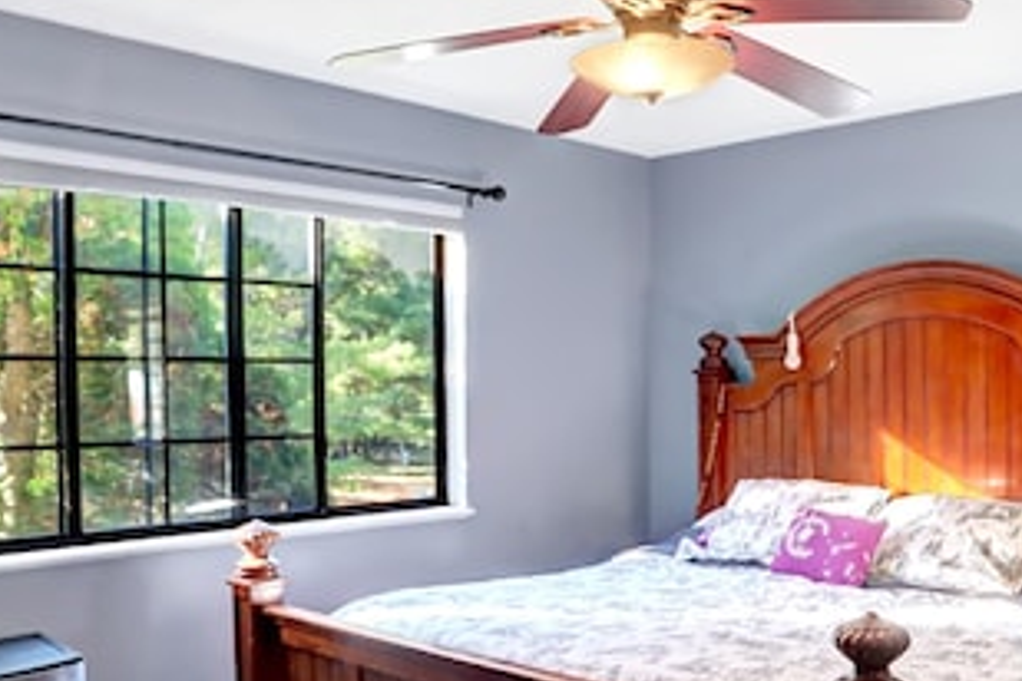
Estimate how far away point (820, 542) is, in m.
3.629
